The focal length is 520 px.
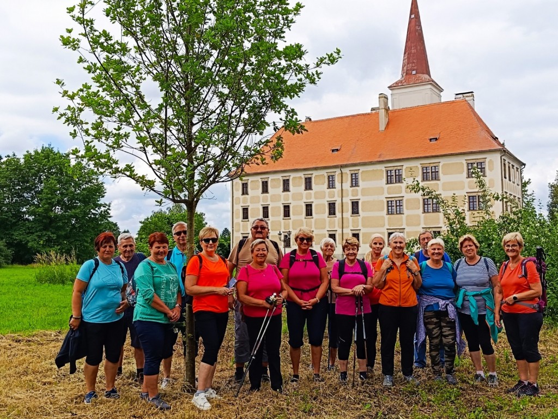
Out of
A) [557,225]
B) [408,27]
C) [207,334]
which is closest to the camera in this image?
[207,334]

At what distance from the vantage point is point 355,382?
6.06 m

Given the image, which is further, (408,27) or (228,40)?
(408,27)

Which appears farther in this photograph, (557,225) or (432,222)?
(432,222)

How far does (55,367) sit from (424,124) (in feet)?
125

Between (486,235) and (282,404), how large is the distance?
7452 mm

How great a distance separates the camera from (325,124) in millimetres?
46625

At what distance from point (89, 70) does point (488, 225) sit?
8.95m

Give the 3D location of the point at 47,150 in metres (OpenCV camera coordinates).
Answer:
(-21.43, -5.43, 48.06)

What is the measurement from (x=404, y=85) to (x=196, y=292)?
160 ft

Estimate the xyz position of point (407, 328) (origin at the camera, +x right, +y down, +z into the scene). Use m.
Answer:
(1.47, 1.35, 5.91)

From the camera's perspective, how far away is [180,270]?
623cm

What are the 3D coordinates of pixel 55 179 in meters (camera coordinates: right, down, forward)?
(-19.22, -2.55, 44.59)

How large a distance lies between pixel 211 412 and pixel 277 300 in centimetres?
128

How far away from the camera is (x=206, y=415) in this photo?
4.91 meters

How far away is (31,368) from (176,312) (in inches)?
119

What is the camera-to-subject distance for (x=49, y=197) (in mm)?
43750

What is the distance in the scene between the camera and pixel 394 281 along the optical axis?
5922 millimetres

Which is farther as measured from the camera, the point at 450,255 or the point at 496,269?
the point at 450,255

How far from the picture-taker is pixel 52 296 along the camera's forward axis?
15.7 m

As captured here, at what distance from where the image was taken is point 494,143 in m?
36.0

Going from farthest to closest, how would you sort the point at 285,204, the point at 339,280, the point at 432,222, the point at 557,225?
the point at 285,204 > the point at 432,222 > the point at 557,225 > the point at 339,280

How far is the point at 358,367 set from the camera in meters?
6.37
